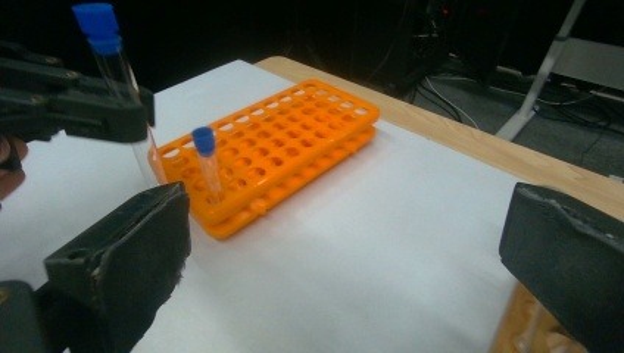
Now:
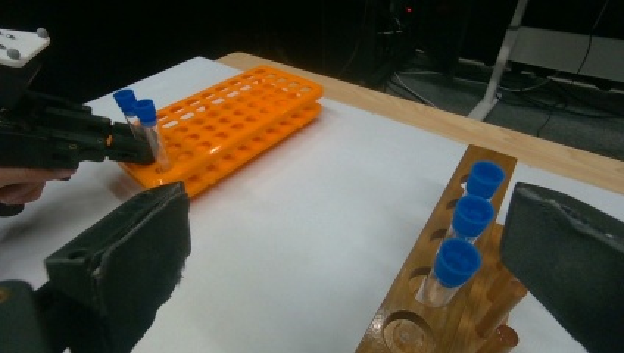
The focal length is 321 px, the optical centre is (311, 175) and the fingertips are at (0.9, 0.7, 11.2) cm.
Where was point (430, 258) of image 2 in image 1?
out of view
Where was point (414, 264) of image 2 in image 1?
out of view
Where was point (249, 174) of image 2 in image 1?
[299, 203]
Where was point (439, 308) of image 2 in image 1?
out of view
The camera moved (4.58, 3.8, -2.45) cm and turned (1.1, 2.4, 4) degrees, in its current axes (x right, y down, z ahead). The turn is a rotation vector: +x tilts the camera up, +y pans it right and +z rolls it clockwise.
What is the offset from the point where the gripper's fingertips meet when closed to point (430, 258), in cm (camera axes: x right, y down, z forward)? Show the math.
Same point in image 1: out of view, so can't triangulate
Depth ≈ 17.5 cm
Right of the camera = (x - centre x) · depth / focal length = (430 - 311) · 17.5 / 321 = 6.5 cm
Down from the camera = (y - centre y) · depth / focal length = (258 - 175) · 17.5 / 321 = 4.5 cm
Offset = (right, down, depth) - fingertips = (6.5, 4.5, 17.5) - (0.9, 0.7, 11.2) = (5.6, 3.8, 6.3) cm
Between the fingers? no
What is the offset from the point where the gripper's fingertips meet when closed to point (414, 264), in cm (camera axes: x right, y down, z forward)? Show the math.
Same point in image 1: out of view, so can't triangulate
Depth ≈ 17.3 cm
Right of the camera = (x - centre x) · depth / focal length = (414 - 311) · 17.3 / 321 = 5.6 cm
Down from the camera = (y - centre y) · depth / focal length = (264 - 175) · 17.3 / 321 = 4.8 cm
Offset = (right, down, depth) - fingertips = (5.6, 4.8, 17.3) - (0.9, 0.7, 11.2) = (4.7, 4.1, 6.1) cm
Between the fingers? no
